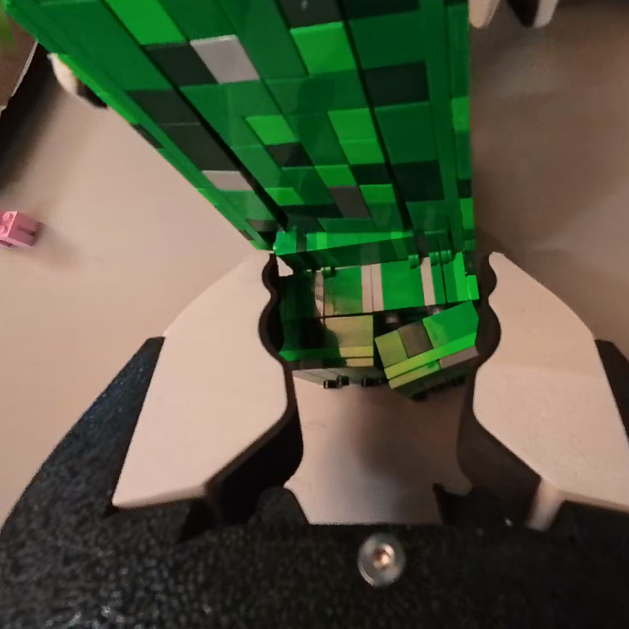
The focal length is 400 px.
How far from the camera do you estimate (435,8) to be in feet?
0.162

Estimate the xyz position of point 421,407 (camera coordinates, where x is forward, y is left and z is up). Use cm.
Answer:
(15.8, -4.4, -3.7)

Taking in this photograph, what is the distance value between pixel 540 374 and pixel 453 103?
5.5 centimetres

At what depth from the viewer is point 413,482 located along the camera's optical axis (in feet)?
0.501

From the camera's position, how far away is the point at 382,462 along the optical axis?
6.24 inches

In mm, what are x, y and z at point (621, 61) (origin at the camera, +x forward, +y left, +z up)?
(161, -148, 122)

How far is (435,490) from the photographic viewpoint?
0.487 feet

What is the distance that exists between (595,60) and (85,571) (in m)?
0.252

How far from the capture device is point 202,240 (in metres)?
0.218

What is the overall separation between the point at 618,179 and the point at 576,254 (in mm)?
40

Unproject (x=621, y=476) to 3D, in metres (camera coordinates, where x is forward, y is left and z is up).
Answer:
(0.058, -0.049, -0.026)

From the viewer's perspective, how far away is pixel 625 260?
14.2cm

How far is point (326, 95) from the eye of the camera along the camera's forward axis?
6.8cm

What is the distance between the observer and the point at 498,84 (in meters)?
0.181

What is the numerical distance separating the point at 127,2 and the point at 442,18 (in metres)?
0.044

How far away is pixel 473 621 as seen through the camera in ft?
0.148
